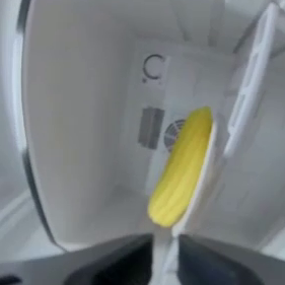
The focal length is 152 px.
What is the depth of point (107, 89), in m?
0.23
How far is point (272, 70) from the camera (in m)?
0.21
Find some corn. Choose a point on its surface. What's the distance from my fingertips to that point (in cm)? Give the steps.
Where the fingertips would meet: pixel (153, 233), depth ≈ 10.7 cm
Corn: pixel (180, 168), depth ≈ 15.9 cm
Forward = object depth - fingertip depth = 15.9 - 10.7 = 5.2 cm
Right of the fingertips ≈ 2.6 cm
Down from the fingertips ≈ -4.5 cm
Distance = √(forward² + right² + down²) = √(5.2² + 2.6² + (-4.5)²) = 7.4 cm
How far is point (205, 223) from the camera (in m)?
0.34
